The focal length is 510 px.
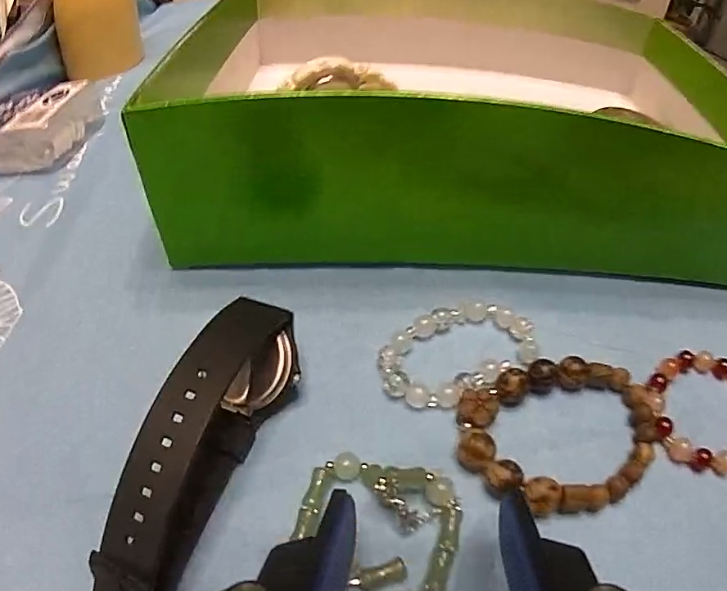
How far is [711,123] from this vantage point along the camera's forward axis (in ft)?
0.74

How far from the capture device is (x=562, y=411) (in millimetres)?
154

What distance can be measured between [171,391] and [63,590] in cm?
7.3

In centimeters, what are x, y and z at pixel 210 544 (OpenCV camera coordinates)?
(-4.5, 6.8, 12.4)

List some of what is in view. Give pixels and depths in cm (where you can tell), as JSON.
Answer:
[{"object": "black watch", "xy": [217, 412]}, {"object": "yellow jar", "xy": [94, 3], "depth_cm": 29.7}, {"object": "white plastic bag", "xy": [33, 126], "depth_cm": 23.3}, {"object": "pale green jade bracelet", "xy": [426, 511]}, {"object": "clear bead bracelet", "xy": [450, 355]}, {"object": "open green box", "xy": [450, 200], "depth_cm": 16.9}]

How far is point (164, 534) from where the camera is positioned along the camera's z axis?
0.350ft

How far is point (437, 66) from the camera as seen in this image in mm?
323

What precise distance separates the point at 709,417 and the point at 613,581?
0.257 ft

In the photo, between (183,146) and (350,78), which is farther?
(350,78)

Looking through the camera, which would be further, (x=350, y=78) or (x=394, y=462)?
(x=350, y=78)

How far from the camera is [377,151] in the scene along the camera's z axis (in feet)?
0.51

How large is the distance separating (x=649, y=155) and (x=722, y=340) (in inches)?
3.62

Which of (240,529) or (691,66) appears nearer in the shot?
(240,529)

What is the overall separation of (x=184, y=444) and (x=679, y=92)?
32.6 centimetres

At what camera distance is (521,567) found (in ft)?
0.27

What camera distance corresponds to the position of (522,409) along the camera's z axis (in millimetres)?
154

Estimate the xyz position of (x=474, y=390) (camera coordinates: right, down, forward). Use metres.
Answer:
(0.035, 0.029, 0.152)

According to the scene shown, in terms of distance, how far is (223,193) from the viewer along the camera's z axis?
0.17 meters
